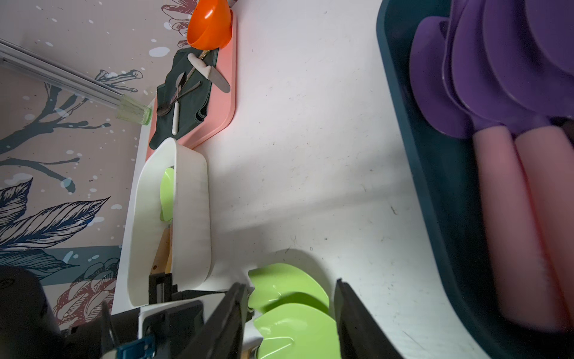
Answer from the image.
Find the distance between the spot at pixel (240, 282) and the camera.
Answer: 26.9 centimeters
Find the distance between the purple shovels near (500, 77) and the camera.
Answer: 11.6 centimeters
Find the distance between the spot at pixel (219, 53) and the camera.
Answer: 43.9 centimeters
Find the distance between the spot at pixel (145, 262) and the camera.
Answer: 35.7 centimeters
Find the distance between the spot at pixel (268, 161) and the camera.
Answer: 28.3 centimeters
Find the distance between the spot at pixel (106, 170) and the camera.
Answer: 64.0 centimeters
